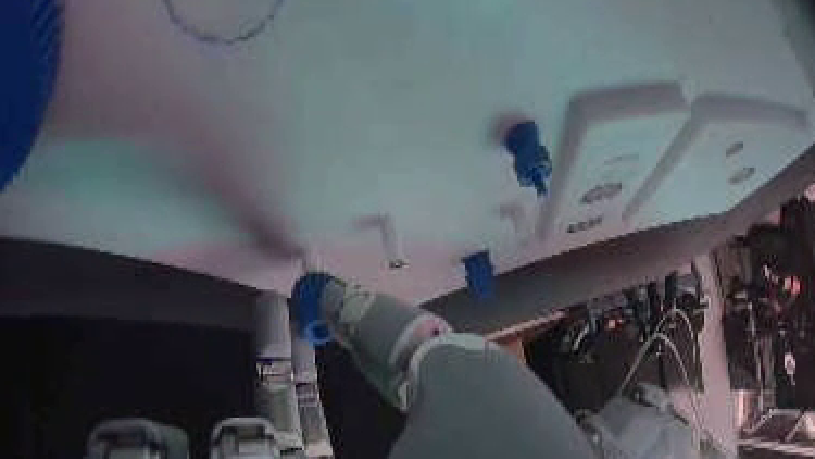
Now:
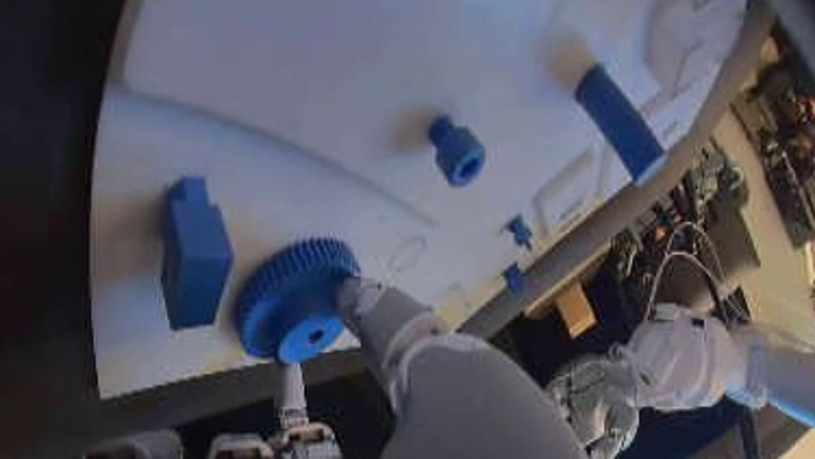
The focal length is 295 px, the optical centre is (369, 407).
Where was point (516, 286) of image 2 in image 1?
[480, 287]
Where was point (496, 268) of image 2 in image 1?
[459, 239]
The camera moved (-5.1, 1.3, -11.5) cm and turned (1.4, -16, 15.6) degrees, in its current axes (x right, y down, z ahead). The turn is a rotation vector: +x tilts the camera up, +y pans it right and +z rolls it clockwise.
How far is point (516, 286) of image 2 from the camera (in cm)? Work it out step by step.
Match in image 1: (480, 287)
Lens distortion: too large to triangulate
Depth by eye ≈ 29.0 cm
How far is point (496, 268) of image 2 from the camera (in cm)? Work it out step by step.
Match in image 1: (459, 239)
Lens distortion: too large to triangulate
Depth by eye ≈ 26.7 cm
